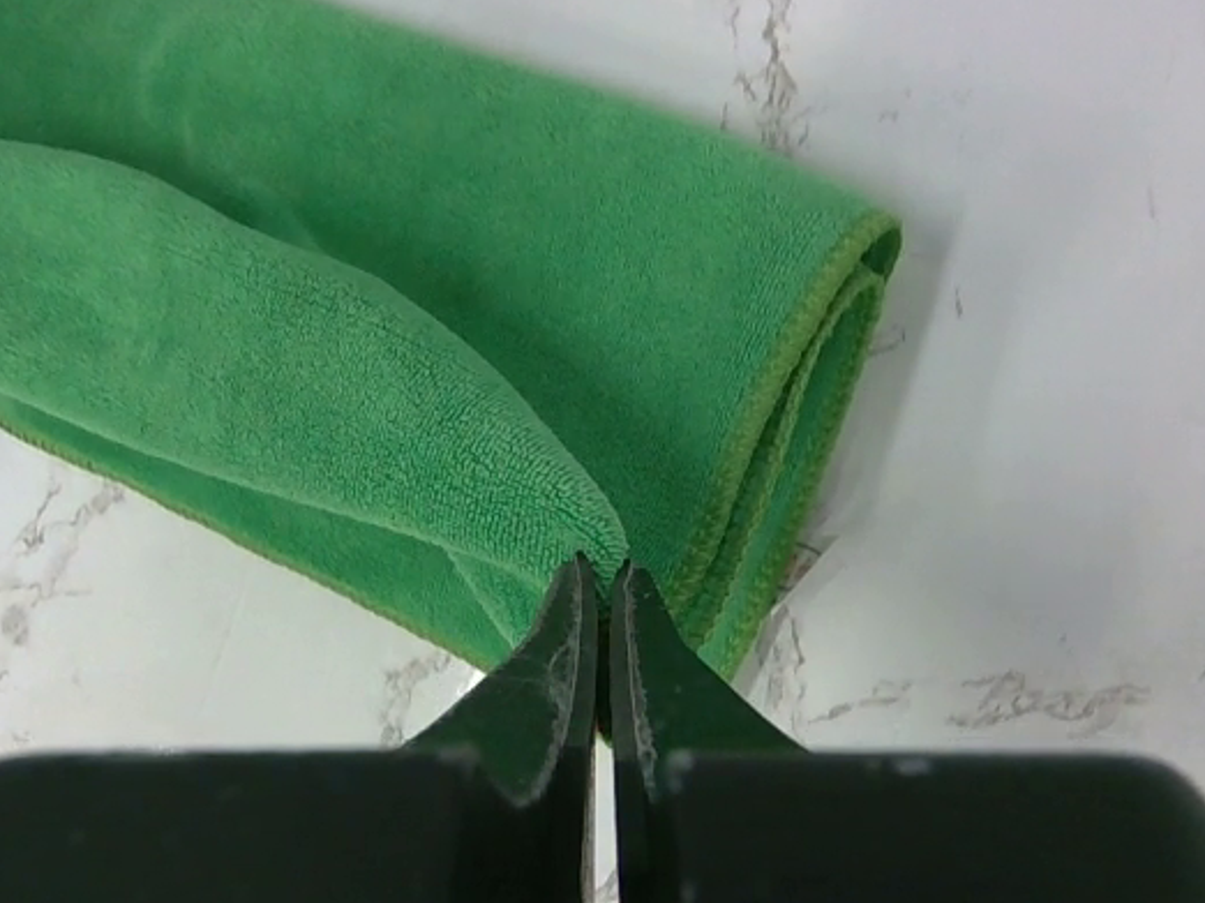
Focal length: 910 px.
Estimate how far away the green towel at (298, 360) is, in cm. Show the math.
True span ≈ 13.2 cm
Endpoints: (237, 538), (414, 32)
Span in pixels = sqrt((414 - 237)^2 + (538 - 32)^2) = 536 px
Depth = focal length * true span / span in pixels = 910 * 13.2 / 536 = 22.4 cm
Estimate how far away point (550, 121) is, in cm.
21.1
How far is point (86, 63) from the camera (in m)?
0.241
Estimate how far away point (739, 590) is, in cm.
20.8
